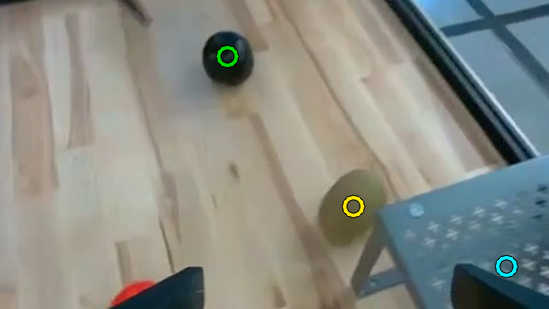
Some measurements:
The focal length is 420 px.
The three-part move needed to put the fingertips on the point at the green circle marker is 8.9 cm left, 5.9 cm up and 39.2 cm forward.
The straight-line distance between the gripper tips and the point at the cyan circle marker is 16.8 cm.
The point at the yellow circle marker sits 25.8 cm from the gripper's fingertips.
